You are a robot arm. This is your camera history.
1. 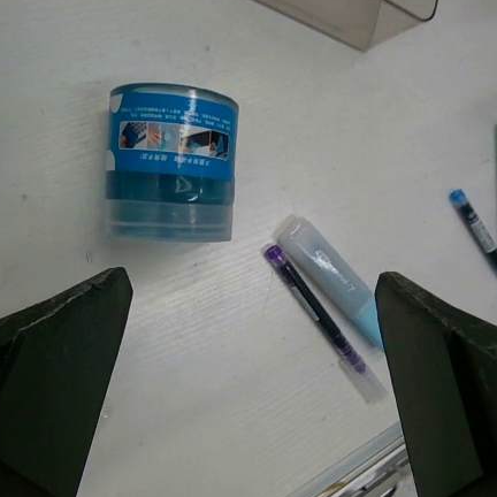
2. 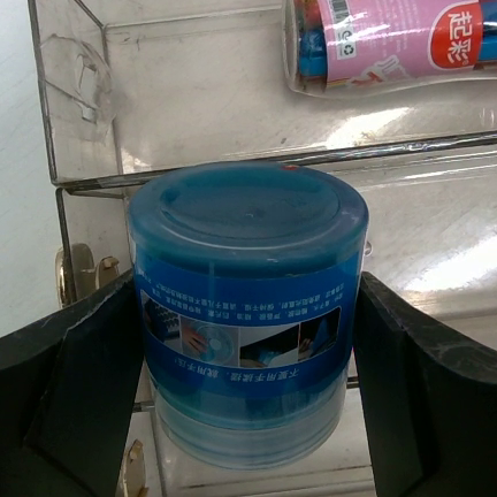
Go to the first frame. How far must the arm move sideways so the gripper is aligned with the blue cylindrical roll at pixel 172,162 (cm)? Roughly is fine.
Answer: left 4
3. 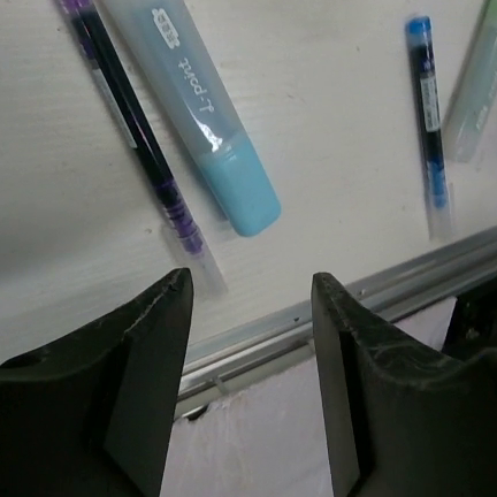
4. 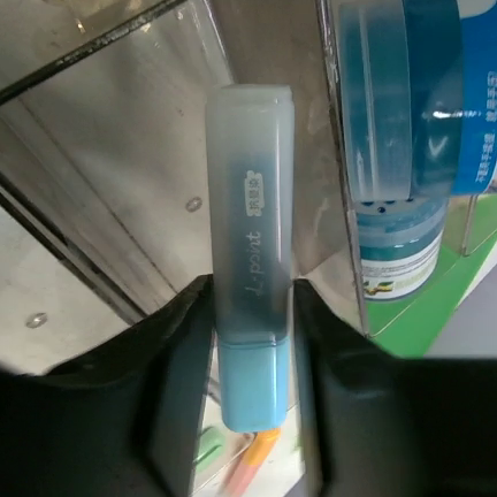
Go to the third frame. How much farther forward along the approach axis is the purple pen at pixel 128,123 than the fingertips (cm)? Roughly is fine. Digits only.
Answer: 5
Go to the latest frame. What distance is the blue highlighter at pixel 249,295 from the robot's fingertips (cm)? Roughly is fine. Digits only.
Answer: 2
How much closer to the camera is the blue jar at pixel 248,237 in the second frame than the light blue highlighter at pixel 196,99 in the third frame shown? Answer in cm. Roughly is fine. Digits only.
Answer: 6
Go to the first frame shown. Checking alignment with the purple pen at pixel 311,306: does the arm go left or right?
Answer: right
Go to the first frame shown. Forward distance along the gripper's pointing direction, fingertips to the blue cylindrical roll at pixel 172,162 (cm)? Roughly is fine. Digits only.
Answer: 7
